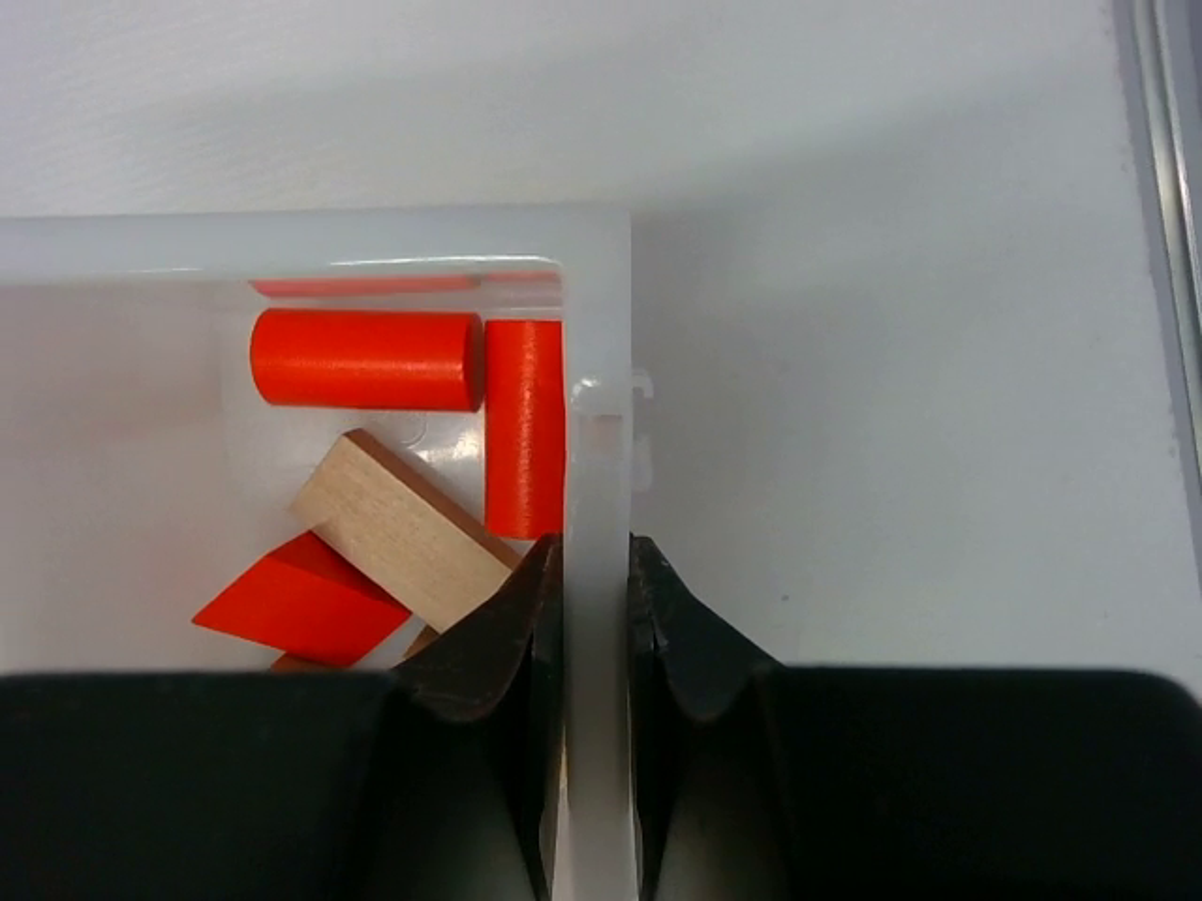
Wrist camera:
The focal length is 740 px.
> how far is the red-orange cylinder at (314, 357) from the camera along each axis (x right, y up, z backward)? give three numbers in cm.
(-6.2, 2.0, -16.5)
